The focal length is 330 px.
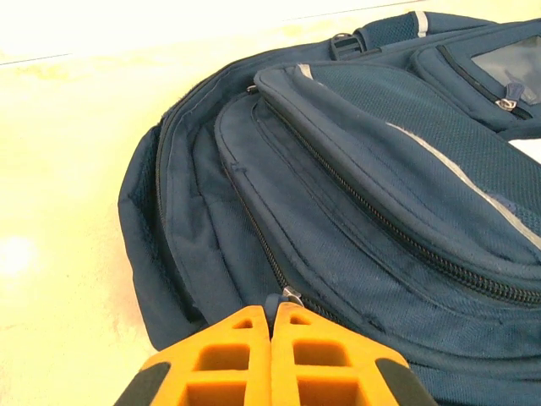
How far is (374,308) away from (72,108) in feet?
1.08

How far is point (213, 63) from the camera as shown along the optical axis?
362 millimetres

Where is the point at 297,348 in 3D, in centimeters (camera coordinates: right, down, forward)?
(0.7, 3.1, 7.1)

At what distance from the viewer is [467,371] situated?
12.7cm

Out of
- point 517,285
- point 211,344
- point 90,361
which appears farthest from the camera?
point 90,361

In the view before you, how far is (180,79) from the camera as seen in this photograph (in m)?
0.35

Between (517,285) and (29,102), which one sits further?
(29,102)

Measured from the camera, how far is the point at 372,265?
136mm

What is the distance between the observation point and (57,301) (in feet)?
0.77

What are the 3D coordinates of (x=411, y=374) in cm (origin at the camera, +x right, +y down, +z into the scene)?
(2.6, 3.0, 5.8)

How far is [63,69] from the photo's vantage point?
0.35 meters

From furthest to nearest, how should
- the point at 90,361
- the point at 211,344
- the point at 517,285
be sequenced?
the point at 90,361 → the point at 517,285 → the point at 211,344

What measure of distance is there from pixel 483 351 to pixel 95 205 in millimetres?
273

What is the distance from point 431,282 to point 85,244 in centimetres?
24.1

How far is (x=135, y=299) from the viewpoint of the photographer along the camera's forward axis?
237 millimetres

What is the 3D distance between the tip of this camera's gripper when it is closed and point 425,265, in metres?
0.07

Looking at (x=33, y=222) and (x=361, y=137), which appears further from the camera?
(x=33, y=222)

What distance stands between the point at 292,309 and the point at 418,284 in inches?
2.71

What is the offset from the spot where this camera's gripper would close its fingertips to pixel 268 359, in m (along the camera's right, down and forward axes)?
(-0.002, -0.004, -0.029)

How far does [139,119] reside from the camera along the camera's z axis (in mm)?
318

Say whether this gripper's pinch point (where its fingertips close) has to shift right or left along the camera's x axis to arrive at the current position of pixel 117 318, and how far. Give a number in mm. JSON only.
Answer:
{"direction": "left", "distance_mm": 107}

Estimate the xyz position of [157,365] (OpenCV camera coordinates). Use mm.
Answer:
(-21, 31, 63)

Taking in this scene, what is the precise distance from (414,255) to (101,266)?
0.22 metres

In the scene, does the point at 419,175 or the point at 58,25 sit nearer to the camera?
the point at 419,175

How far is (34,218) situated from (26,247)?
0.03 metres

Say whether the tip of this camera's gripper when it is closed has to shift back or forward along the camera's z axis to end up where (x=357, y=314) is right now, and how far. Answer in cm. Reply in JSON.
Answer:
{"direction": "forward", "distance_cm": 3.5}

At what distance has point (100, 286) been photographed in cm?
24.0
